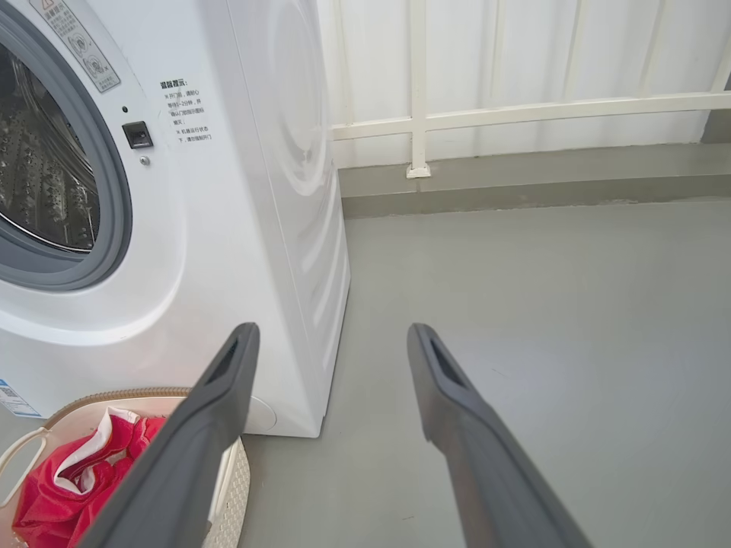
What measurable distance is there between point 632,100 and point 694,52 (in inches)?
7.44

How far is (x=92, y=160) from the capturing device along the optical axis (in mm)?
345

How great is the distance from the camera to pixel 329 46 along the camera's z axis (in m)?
1.204

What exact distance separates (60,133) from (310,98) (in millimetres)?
577

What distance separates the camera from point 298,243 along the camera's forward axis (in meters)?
0.489

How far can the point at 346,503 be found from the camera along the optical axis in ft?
1.675

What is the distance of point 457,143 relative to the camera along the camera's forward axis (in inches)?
56.71

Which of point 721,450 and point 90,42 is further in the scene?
point 721,450

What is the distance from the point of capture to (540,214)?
3.889ft

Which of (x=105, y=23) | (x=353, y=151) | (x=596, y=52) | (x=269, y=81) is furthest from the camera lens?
(x=353, y=151)

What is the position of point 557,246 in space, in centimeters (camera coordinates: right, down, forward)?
(49.0, -6.7, 102.8)

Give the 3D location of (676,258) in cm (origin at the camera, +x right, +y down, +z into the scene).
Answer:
(72.7, -3.5, 94.7)

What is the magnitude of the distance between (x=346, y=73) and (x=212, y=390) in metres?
1.364

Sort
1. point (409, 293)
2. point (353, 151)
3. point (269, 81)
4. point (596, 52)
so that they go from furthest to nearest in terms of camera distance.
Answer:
point (353, 151), point (596, 52), point (409, 293), point (269, 81)

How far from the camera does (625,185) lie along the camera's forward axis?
115.9 cm

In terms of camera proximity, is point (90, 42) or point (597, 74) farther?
point (597, 74)

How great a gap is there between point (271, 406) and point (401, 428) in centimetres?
22.4

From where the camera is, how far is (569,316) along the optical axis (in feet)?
2.659

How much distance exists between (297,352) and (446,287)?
0.538 metres

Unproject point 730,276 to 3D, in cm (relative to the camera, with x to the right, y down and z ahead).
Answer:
(79.3, 0.7, 87.5)

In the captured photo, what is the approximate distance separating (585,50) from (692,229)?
0.582 meters

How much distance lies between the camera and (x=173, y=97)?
0.973 ft

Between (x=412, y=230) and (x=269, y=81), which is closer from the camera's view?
(x=269, y=81)
